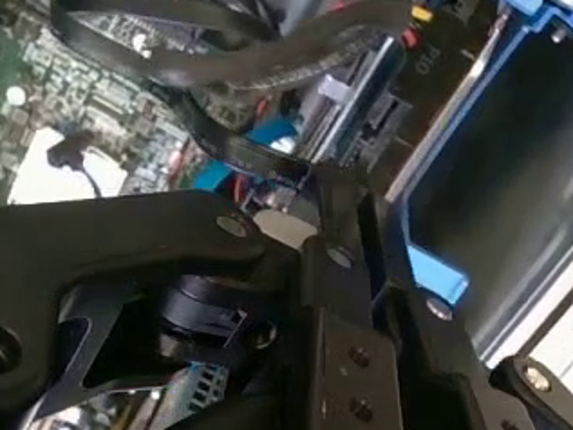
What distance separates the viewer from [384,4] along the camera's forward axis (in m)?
0.17

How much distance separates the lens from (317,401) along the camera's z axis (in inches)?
3.22

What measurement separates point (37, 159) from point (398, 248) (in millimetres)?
245

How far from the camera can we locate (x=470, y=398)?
9.7 centimetres

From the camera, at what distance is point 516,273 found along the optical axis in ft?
0.69

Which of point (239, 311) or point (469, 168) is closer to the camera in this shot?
point (239, 311)

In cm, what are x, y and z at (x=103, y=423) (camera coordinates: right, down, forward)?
(-10.0, 11.5, 39.6)

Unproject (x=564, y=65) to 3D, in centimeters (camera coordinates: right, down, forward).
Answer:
(10.3, -5.5, 26.2)

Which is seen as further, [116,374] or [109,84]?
[109,84]

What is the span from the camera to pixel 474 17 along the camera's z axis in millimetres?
175

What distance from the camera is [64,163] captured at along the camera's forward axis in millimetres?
340

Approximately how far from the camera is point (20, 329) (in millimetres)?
75

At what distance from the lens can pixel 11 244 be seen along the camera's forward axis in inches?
3.39

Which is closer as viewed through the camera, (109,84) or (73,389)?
(73,389)

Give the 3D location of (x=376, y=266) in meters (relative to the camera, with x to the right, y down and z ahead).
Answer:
(0.017, 0.010, 0.136)

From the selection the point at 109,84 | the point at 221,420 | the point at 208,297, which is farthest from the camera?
the point at 109,84

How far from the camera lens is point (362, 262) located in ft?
0.40

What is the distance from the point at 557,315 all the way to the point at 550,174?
0.191 ft

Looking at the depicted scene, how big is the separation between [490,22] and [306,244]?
0.295ft

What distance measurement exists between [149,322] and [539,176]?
0.545 ft

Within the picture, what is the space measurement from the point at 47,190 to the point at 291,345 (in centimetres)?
27.7

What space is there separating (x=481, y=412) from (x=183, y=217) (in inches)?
2.01

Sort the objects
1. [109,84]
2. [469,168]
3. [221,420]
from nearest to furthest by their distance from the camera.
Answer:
[221,420] < [469,168] < [109,84]
